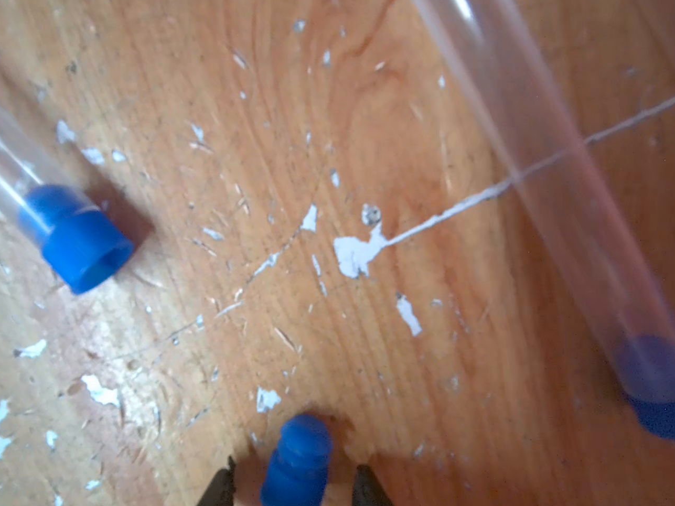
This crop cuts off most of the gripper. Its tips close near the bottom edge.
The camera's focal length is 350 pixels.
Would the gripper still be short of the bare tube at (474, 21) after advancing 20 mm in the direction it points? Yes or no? yes
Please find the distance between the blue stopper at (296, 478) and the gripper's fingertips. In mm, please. 12 mm
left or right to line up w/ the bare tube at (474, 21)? right
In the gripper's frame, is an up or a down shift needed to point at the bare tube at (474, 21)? up
